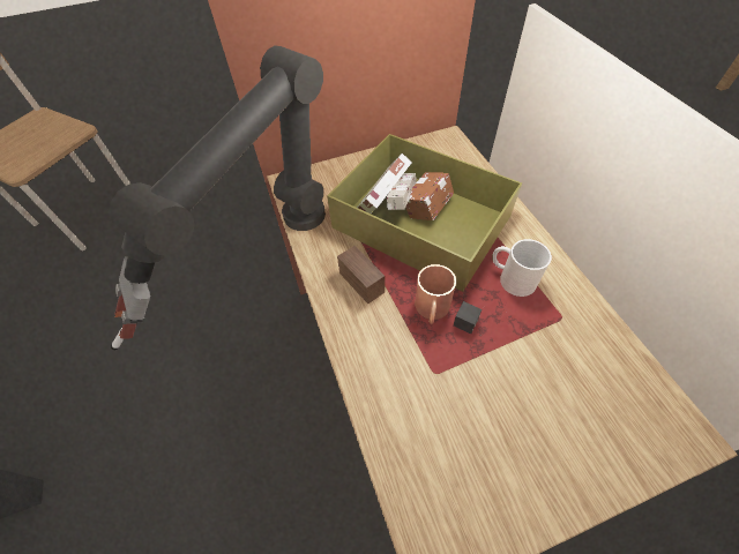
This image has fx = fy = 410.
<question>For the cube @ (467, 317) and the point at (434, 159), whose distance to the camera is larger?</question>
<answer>The point at (434, 159).</answer>
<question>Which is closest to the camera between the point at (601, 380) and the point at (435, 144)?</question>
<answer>The point at (601, 380).</answer>
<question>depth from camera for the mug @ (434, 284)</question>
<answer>97.8 centimetres.</answer>
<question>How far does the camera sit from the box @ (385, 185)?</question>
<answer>108.2 centimetres.</answer>
